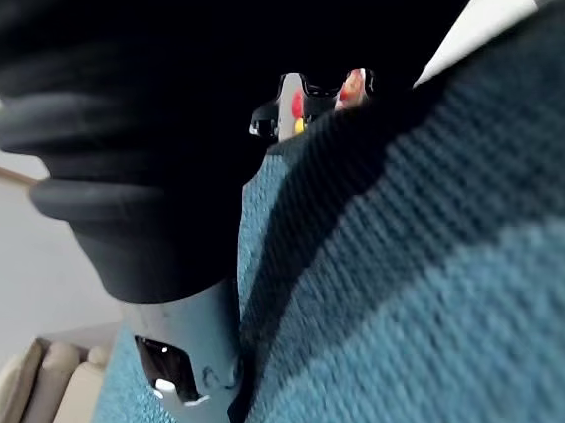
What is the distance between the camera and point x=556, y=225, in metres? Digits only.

0.043

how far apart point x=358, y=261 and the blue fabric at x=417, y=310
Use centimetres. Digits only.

1.6

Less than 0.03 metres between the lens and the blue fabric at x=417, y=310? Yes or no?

No

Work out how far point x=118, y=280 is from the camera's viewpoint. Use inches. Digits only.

2.4

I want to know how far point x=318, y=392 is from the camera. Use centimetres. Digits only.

6.2

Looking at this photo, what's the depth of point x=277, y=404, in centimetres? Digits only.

6.8

